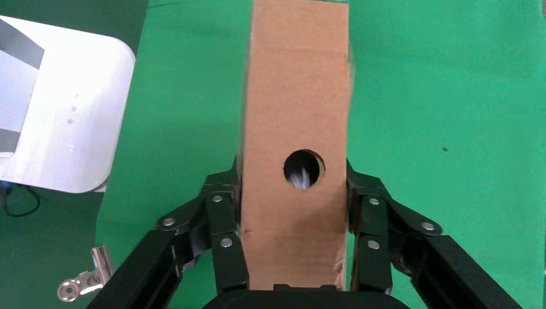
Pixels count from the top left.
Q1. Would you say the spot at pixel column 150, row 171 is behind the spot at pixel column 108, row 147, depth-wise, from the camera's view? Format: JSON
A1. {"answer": false}

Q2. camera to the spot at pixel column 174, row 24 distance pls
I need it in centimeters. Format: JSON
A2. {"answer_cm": 39.1}

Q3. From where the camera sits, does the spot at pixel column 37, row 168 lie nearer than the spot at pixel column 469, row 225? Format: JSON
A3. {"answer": false}

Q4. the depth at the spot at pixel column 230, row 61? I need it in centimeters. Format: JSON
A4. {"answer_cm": 38.0}

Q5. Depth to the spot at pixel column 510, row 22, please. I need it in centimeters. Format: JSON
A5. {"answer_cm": 39.0}

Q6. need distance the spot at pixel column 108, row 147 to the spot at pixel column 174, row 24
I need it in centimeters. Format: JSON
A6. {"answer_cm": 42.5}

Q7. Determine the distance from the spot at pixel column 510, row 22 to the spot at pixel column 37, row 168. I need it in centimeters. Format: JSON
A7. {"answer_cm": 98.4}

